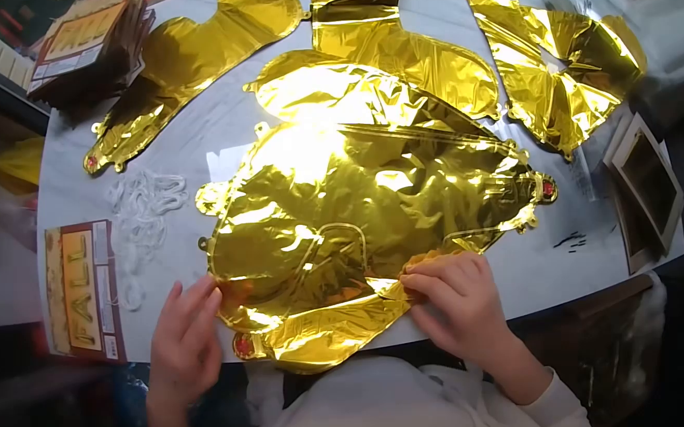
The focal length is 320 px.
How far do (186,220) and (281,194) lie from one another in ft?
0.407

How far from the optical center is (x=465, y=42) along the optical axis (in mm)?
404

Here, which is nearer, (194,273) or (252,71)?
(194,273)

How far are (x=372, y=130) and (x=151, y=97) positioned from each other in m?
0.326

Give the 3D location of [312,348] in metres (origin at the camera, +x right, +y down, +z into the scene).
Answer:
(-0.033, 0.142, 0.316)

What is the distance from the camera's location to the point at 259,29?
1.311 ft

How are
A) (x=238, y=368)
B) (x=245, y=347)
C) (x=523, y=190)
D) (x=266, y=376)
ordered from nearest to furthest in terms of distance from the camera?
(x=245, y=347), (x=523, y=190), (x=266, y=376), (x=238, y=368)

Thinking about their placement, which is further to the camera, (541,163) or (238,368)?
(238,368)

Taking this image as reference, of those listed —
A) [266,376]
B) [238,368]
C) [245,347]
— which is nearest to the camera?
[245,347]

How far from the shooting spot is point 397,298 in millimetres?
339

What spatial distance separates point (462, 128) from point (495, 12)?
0.851 ft

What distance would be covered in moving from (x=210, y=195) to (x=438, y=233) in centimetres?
27.5

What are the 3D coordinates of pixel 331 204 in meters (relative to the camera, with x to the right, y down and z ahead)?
(-0.012, -0.011, 0.364)

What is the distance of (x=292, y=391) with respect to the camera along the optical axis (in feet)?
1.485

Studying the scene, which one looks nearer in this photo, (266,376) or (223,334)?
(223,334)

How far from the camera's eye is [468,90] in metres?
0.383

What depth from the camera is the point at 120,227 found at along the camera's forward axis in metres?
0.349

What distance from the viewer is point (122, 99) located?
38.8cm

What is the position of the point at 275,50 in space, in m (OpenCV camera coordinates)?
(-0.094, -0.229, 0.399)

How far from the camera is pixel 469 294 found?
0.288 meters

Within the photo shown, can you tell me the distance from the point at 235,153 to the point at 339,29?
22.6cm

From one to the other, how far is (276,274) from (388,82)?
10.50 inches

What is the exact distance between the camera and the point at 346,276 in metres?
0.351
